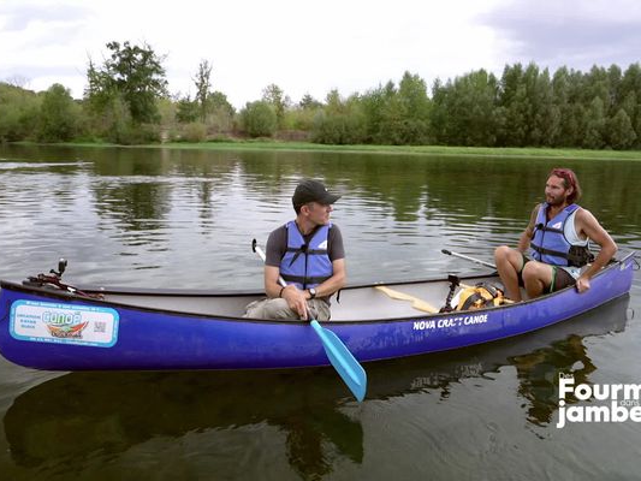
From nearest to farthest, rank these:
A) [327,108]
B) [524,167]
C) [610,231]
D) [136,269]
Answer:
[136,269]
[610,231]
[524,167]
[327,108]

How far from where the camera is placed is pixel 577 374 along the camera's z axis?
5391 mm

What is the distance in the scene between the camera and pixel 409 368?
5.47 metres

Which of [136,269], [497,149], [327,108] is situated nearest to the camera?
[136,269]

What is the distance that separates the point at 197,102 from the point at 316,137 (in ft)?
54.2

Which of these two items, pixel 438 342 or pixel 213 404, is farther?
pixel 438 342

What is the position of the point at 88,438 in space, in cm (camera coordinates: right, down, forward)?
(-174, 149, 403)

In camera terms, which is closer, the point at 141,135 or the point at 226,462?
the point at 226,462

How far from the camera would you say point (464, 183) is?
23.0m

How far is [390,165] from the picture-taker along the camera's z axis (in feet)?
115

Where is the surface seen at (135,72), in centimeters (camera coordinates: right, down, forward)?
(-2325, -2107, 6723)

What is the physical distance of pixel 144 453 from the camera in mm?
3875

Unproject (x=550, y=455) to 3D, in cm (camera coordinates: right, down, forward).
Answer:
(174, 163, 401)

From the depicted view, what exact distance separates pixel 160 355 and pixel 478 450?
2.70 metres

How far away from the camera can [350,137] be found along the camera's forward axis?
69512mm

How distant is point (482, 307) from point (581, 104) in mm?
63522

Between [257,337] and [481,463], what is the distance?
209cm

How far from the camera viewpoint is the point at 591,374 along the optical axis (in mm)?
5401

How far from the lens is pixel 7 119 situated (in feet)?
238

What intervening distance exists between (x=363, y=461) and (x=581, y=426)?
1970mm

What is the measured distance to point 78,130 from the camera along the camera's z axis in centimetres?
6890

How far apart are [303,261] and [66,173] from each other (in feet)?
73.4

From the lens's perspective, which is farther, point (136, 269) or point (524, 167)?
point (524, 167)
